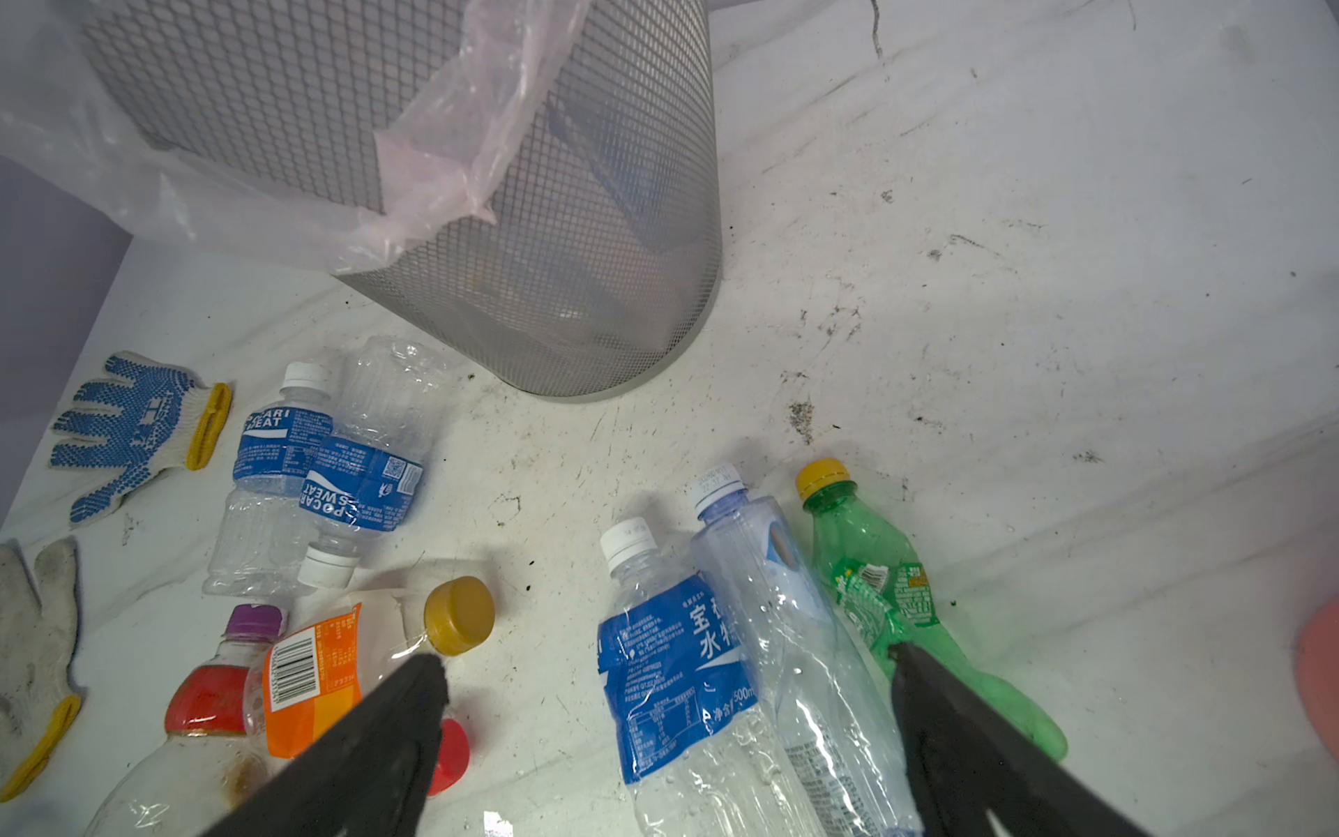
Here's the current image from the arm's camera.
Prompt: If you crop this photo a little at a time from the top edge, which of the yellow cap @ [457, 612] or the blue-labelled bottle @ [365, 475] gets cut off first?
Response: The blue-labelled bottle

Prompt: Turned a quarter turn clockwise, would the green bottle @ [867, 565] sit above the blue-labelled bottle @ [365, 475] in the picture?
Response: No

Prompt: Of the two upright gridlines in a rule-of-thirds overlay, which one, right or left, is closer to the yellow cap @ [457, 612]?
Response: Left

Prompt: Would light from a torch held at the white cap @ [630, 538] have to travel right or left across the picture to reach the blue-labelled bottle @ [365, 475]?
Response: Left

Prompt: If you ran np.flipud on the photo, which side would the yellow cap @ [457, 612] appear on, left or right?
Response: Left

